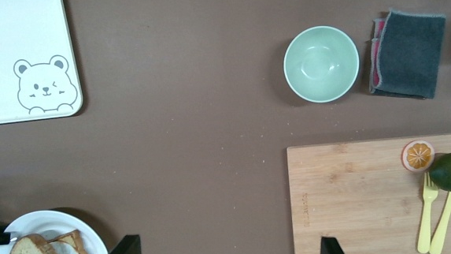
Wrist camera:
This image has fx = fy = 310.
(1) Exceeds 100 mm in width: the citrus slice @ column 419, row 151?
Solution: no
